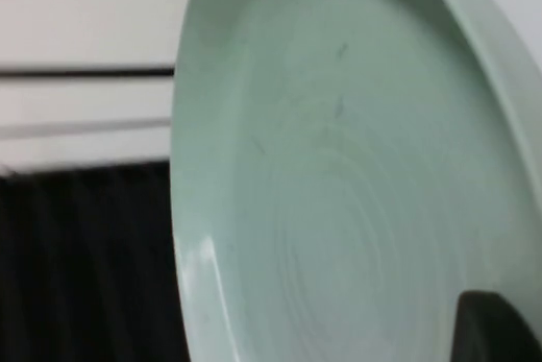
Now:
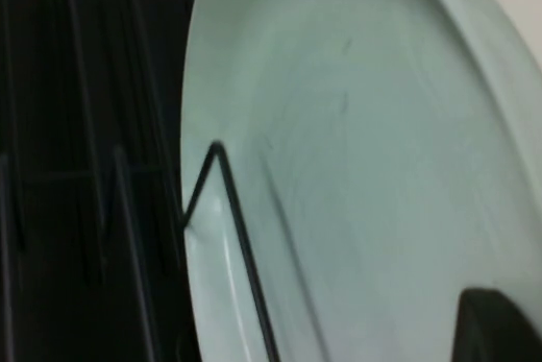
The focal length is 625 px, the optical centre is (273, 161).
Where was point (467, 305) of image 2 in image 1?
on the gripper
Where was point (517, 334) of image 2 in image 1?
on the gripper
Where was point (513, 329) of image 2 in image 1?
on the gripper
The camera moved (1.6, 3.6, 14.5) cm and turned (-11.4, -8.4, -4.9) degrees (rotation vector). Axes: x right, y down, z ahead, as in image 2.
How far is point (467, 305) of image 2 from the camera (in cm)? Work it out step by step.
Same point in image 1: it moves with the camera, so can't triangulate
Estimated depth ≈ 11.0 cm
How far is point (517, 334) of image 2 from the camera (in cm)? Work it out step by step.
Same point in image 1: it moves with the camera, so can't triangulate
Estimated depth ≈ 9.7 cm
